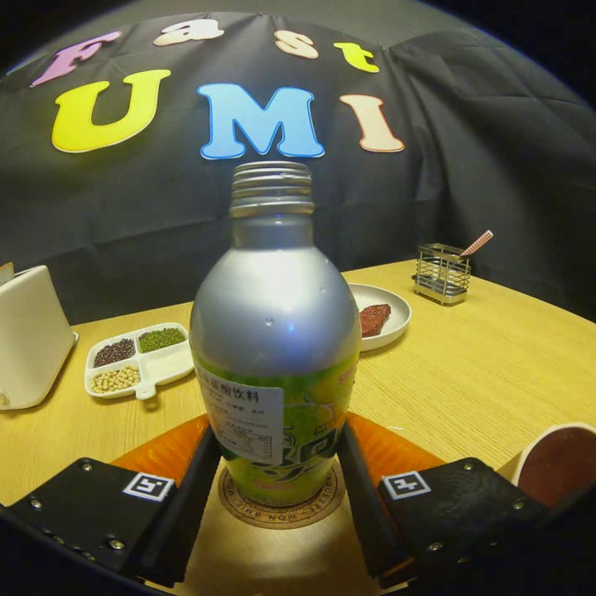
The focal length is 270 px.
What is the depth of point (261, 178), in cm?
7.6
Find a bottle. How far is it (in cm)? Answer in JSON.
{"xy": [274, 311], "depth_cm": 7.6}
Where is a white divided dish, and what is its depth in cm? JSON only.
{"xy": [163, 365], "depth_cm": 29.4}
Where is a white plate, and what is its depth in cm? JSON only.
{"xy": [369, 295], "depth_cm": 43.8}
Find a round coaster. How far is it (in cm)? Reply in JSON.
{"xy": [244, 507], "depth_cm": 11.7}
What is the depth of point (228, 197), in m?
0.550
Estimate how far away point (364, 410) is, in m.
0.218
